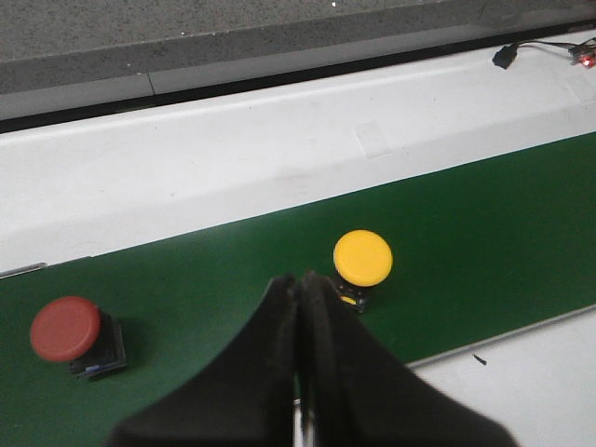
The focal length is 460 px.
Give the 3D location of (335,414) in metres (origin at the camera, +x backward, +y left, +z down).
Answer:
(-0.068, -0.006, 0.032)

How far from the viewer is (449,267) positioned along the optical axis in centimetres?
36.9

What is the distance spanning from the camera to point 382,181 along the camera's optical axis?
0.481 meters

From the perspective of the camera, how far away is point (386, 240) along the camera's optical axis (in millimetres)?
378

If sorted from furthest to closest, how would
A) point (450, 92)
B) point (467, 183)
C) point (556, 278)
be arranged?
1. point (450, 92)
2. point (467, 183)
3. point (556, 278)

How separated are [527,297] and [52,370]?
35.5 cm

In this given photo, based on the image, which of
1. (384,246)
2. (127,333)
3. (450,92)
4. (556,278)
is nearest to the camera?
(384,246)

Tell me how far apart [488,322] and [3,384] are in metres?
0.351

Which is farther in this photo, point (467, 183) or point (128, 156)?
point (128, 156)

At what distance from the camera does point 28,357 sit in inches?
12.79

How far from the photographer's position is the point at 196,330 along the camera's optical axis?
33.9cm

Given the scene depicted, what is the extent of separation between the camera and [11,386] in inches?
12.41

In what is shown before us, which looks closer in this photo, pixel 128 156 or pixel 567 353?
pixel 567 353

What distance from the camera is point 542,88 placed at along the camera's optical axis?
55.3 cm

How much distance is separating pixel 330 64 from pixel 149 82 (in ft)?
0.679

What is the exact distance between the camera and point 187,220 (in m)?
0.449

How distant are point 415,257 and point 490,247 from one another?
0.064 meters

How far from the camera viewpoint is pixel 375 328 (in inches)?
13.53

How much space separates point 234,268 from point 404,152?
9.51 inches

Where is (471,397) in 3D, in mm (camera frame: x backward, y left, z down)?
(-390, -146, 165)

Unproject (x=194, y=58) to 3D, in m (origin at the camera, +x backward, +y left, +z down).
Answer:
(-0.459, 0.105, -0.145)

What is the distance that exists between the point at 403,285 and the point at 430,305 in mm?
25

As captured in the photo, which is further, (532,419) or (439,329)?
(532,419)
